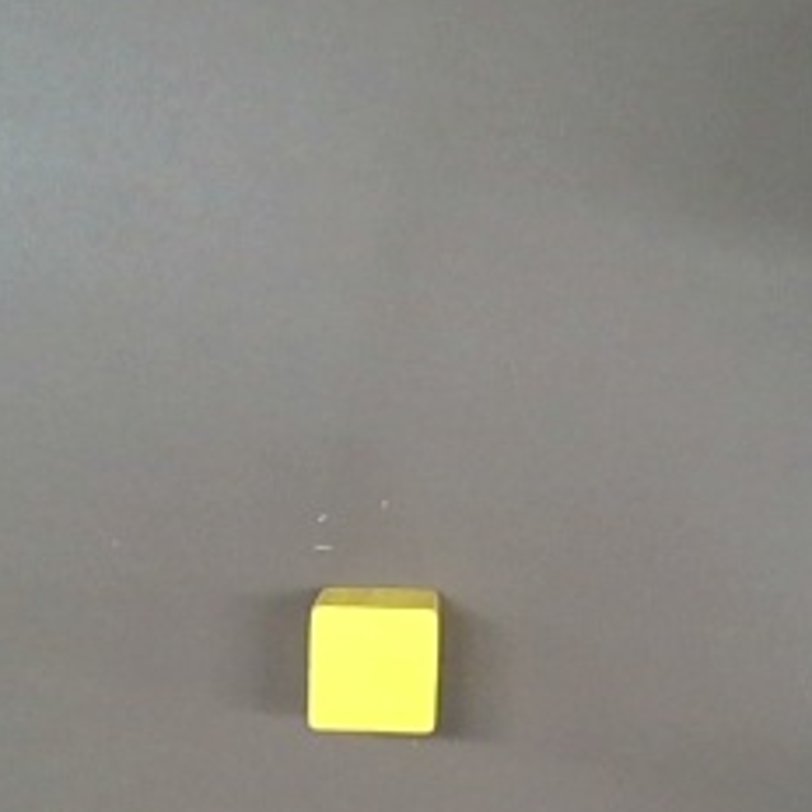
width check, the yellow block vs 2 centimeters: is it wider yep
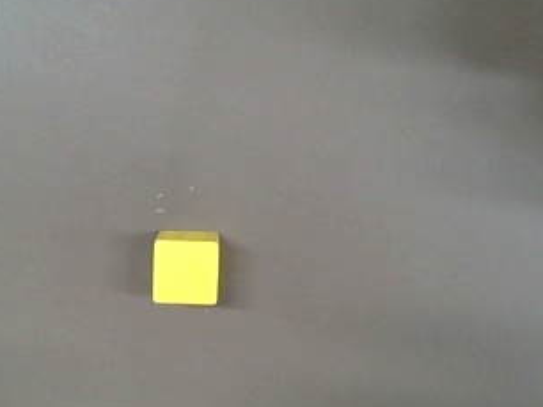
width check, the block vs 3 centimeters: is it wider yep
